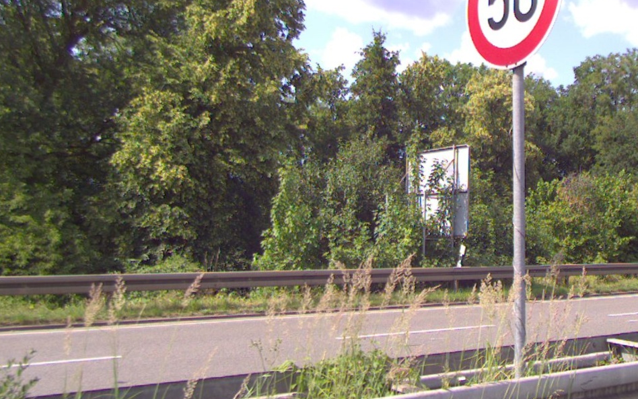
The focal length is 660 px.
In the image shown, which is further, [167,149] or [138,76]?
[138,76]

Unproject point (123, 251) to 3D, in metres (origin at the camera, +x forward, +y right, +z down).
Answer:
(20.44, -5.72, 1.52)

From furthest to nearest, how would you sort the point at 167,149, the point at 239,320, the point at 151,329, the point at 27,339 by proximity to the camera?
the point at 167,149
the point at 239,320
the point at 151,329
the point at 27,339

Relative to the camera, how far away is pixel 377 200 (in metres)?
17.0

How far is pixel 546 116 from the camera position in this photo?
192 feet

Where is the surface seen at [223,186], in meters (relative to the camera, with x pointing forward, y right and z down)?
(23.53, -3.24, -0.41)

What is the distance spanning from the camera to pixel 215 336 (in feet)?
31.3

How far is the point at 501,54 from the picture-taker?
3.58 m

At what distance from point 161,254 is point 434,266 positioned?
29.4ft

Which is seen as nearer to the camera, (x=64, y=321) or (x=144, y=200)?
(x=64, y=321)

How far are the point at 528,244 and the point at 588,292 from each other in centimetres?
464

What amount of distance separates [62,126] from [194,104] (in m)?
4.46

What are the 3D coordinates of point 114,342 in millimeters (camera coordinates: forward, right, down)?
(9184, -2701, 1837)

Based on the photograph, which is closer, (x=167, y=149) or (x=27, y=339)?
(x=27, y=339)

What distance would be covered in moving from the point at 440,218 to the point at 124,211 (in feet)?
36.1

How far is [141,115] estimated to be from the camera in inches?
787

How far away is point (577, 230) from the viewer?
973 inches

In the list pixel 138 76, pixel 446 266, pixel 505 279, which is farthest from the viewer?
pixel 138 76

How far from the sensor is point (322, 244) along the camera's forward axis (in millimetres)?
18214

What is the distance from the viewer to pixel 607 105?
58633 millimetres

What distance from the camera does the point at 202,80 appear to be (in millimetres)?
20856

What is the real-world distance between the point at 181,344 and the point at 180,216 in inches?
441

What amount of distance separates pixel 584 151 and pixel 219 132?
42539 mm
